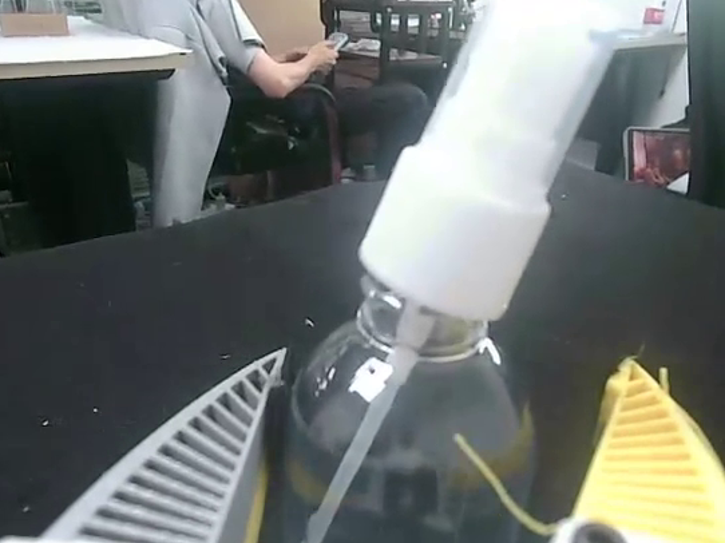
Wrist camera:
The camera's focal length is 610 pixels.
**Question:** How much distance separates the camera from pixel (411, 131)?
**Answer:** Close to 1.73 m.

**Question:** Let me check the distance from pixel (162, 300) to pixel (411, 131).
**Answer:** Best guess: 1.51 m.

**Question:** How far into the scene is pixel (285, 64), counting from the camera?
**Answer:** 1.47 m.

